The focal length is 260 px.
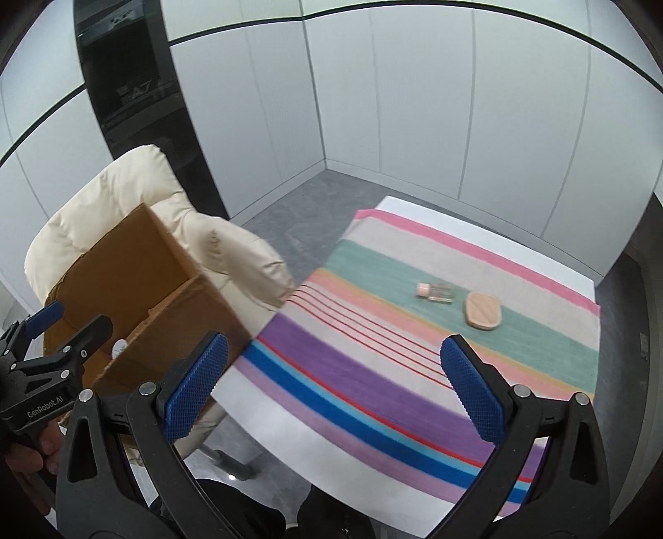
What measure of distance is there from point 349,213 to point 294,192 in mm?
411

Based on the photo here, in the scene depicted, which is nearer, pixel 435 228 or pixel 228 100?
pixel 435 228

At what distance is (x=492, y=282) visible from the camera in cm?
37.9

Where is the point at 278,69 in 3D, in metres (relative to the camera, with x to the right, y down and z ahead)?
(-0.275, -0.976, 1.012)

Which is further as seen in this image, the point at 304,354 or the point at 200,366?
the point at 304,354

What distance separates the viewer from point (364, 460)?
0.235 m

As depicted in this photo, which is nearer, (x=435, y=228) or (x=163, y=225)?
(x=163, y=225)

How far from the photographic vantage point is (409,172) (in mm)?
1239

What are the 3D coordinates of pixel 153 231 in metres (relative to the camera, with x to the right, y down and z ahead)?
(-0.342, -0.058, 0.400)

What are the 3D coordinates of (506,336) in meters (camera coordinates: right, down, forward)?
(0.266, 0.115, 0.310)

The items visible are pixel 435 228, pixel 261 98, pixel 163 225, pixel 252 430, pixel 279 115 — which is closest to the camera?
pixel 252 430

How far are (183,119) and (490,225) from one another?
58.73 inches

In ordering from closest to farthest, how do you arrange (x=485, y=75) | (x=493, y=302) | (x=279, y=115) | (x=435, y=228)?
(x=493, y=302) < (x=435, y=228) < (x=485, y=75) < (x=279, y=115)

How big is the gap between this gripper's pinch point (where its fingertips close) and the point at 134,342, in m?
0.212

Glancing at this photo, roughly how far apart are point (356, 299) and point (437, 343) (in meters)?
0.141

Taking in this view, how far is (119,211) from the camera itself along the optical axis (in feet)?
1.532

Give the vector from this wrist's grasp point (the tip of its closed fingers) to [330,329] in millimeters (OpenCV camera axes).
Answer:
(-4, 64, 237)

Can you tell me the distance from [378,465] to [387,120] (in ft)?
4.295

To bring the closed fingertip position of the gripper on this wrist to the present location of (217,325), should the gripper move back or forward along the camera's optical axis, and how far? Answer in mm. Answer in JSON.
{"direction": "forward", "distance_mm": 161}

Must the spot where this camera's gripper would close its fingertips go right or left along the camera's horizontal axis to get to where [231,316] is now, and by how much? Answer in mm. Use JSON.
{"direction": "left", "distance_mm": 132}

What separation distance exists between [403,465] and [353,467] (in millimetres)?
61

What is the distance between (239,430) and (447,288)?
0.733 m

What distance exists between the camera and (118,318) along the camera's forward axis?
1.261 ft

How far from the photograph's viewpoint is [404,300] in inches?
15.10

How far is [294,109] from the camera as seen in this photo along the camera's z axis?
122.3 cm

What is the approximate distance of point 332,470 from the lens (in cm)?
23.1

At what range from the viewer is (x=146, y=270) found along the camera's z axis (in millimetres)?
416
